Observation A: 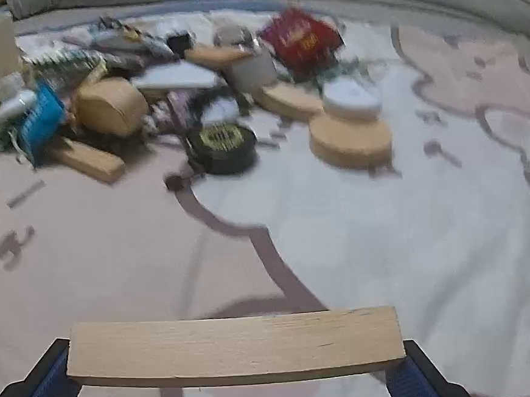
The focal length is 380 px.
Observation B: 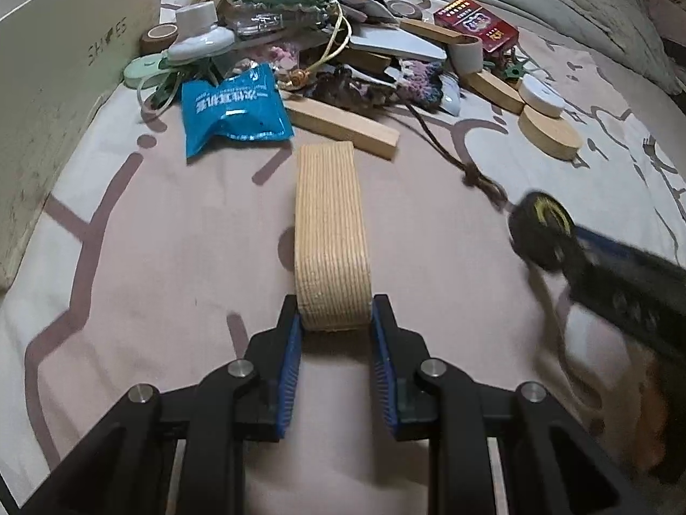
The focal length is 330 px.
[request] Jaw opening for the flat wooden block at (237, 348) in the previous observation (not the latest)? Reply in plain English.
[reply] 1.9 centimetres wide.
